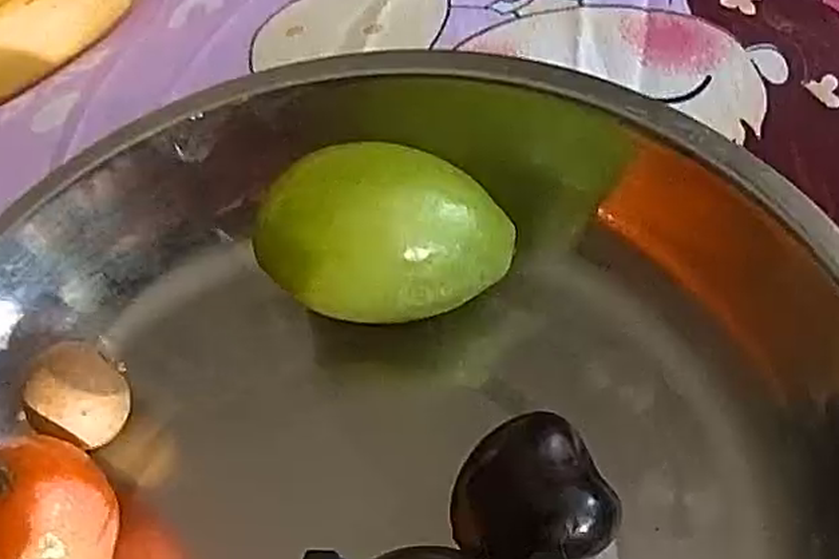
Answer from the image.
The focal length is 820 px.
To approach the green fruit at 367,228 from the side away from the dark cherry at 530,487, do I come in from the left or right, in the camera view?
left
Suppose a toss meant for the dark cherry at 530,487 hit the green fruit at 367,228 instead. Did it go wide to the right or left of the target, as seen by the camera?
left
To crop the dark cherry at 530,487 out of the photo while keeping the green fruit at 367,228, which edge should you trim from: top or bottom?
bottom
